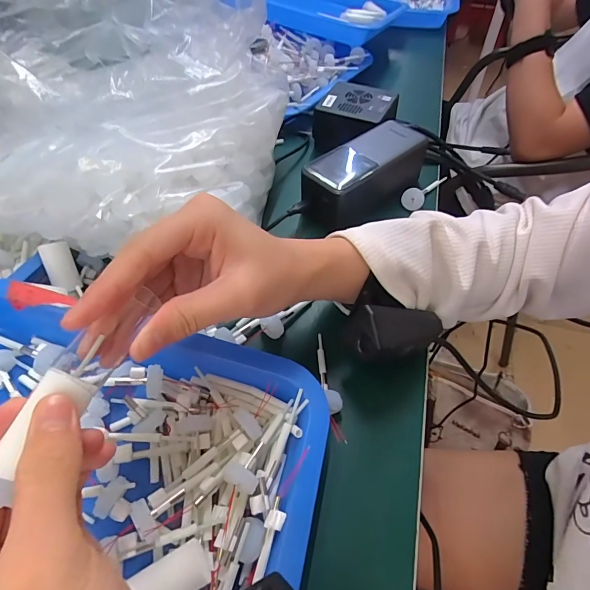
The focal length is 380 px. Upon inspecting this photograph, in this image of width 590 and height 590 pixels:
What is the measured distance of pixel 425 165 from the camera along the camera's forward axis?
422 mm

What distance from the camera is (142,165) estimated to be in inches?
11.33

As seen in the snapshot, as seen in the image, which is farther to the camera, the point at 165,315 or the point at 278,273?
the point at 278,273

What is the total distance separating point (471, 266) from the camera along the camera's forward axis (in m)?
0.268

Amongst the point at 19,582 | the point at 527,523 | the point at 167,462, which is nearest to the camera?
the point at 19,582

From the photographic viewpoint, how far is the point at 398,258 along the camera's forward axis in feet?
0.788

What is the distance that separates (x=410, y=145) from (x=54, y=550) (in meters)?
0.379

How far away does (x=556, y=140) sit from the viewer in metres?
0.583

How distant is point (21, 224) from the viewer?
297 millimetres

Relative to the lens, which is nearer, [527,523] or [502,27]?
[527,523]

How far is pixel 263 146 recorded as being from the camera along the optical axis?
344 millimetres

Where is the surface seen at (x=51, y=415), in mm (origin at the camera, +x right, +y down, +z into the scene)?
(-90, 45, 140)

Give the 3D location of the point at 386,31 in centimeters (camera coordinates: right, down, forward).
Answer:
(14.4, -41.4, 59.6)

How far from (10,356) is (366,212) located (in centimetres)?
29.8

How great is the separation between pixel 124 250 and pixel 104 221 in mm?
142

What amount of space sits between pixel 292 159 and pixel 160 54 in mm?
165

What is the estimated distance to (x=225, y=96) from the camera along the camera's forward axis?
32.6 centimetres

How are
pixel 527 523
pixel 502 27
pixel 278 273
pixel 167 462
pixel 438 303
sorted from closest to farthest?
pixel 278 273
pixel 167 462
pixel 438 303
pixel 527 523
pixel 502 27

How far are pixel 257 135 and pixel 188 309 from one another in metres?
0.221

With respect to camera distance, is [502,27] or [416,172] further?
[502,27]

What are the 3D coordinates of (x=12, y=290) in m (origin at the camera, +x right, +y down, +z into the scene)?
(-0.188, -0.003, 0.252)

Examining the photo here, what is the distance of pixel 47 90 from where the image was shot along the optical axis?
0.847ft

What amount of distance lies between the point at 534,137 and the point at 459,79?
2.116 metres
